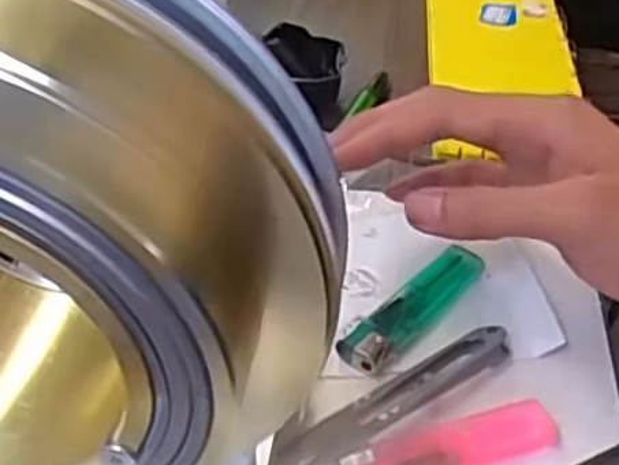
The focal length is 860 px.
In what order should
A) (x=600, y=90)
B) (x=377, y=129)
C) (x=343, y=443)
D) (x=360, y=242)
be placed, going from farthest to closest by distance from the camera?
(x=600, y=90) → (x=360, y=242) → (x=377, y=129) → (x=343, y=443)

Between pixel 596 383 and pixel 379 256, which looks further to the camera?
pixel 379 256

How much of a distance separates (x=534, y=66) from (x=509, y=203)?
0.251 meters

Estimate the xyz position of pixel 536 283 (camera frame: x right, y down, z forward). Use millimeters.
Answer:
(96, 22, 364)

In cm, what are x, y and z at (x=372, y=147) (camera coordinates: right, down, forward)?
(2.4, -3.3, 32.9)

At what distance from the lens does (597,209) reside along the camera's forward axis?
287 millimetres

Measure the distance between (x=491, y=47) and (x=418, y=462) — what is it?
321 millimetres

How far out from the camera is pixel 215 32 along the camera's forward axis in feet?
0.453

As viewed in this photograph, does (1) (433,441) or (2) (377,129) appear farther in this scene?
(2) (377,129)

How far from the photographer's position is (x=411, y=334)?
342 mm

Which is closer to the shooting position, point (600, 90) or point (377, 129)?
point (377, 129)

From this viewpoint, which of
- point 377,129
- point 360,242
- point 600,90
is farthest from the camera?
point 600,90

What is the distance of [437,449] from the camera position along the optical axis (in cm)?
29.6

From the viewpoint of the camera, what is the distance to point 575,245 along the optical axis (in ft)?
0.964

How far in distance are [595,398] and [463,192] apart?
9.2cm

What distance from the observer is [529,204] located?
297 millimetres

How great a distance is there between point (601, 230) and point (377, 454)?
0.106 meters

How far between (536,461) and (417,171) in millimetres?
133

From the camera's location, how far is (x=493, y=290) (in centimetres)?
36.7

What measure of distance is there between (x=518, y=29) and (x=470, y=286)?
9.07 inches

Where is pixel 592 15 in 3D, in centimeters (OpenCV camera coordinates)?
(36.2, -27.7, 110.8)

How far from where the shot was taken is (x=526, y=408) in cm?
31.3

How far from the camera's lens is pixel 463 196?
0.308 metres
